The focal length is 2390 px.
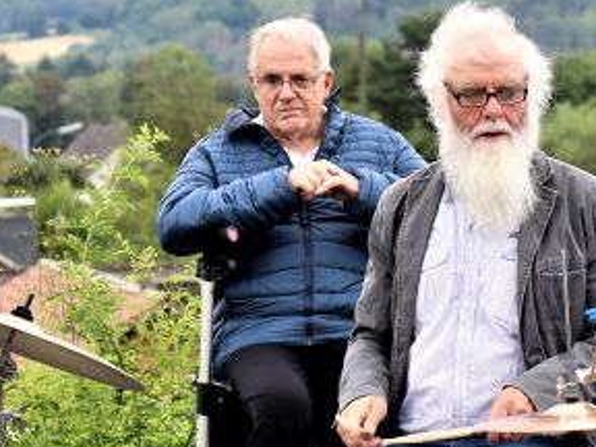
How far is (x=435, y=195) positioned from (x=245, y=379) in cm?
112

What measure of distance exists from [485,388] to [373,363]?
29cm

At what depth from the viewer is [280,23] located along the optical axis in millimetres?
6810

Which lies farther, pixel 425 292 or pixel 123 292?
pixel 123 292

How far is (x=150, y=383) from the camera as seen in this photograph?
8638 millimetres

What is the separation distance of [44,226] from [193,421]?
47.0 inches

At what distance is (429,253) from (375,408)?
0.46 meters

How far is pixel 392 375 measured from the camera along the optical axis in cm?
553

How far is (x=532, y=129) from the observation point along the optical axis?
18.1ft

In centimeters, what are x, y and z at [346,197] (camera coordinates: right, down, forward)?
(13, -7, 654)

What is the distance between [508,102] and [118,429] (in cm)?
317

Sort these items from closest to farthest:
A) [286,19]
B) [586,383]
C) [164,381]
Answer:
[586,383]
[286,19]
[164,381]

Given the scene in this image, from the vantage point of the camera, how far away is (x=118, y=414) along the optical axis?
8.35m

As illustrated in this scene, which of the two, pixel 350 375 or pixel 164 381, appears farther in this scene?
pixel 164 381

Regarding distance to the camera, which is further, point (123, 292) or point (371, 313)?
point (123, 292)

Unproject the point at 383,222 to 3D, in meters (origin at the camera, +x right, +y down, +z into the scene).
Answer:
(0.20, 0.00, 5.68)

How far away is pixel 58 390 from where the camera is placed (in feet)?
28.1

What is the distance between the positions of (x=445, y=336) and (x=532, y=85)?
609 mm

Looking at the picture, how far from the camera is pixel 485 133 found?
546 centimetres

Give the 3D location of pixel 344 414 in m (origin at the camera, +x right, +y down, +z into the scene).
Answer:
(0.10, 0.43, 5.30)

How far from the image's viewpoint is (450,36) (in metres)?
5.49

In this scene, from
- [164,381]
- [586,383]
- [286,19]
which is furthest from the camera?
[164,381]

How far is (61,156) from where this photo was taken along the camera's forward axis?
910cm
